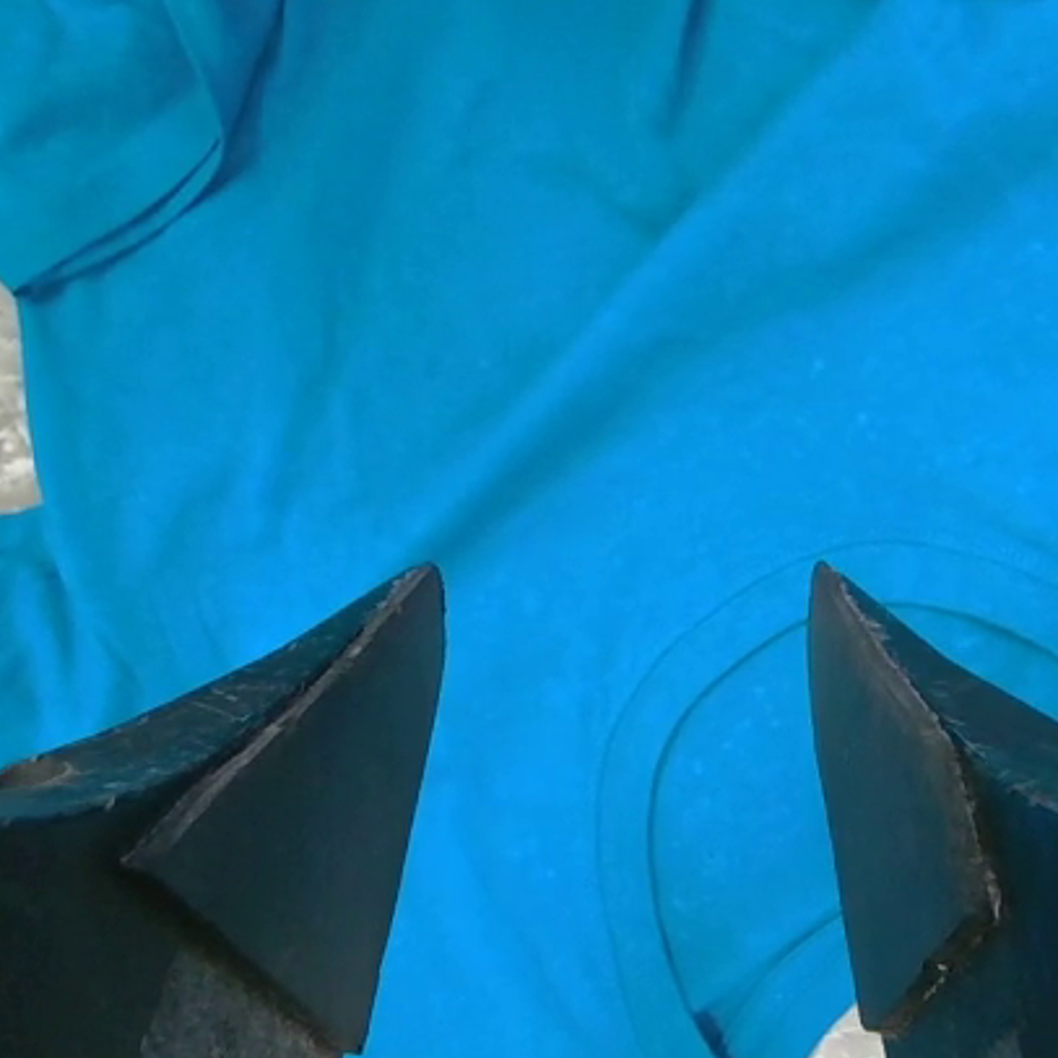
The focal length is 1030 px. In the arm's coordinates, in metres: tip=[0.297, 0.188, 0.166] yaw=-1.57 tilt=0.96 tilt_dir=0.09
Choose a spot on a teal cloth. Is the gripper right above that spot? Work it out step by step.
Teal cloth: at (622, 237)
Going straight down, the gripper lands at: (713, 573)
Gap right in the image: about -0.027 m
Gap up in the image: about 0.101 m
Image right, in the arm's axes = (cos(yaw), sin(yaw)) = (cos(-1.57), sin(-1.57)) = (0.001, -1.000)
Image up, in the arm's axes = (-sin(yaw), cos(yaw)) = (1.000, 0.001)
Move = gap right * image right + gap up * image up = -0.027 * (0.001, -1.000) + 0.101 * (1.000, 0.001) = (0.101, 0.027) m
New position = tip + move = (0.297, 0.188) + (0.101, 0.027) = (0.398, 0.215) m
Distance to move = sqrt(0.101^2 + 0.027^2) = 0.105 m
Lined up (within 0.02 m)? 0.105 >= 0.02, so no
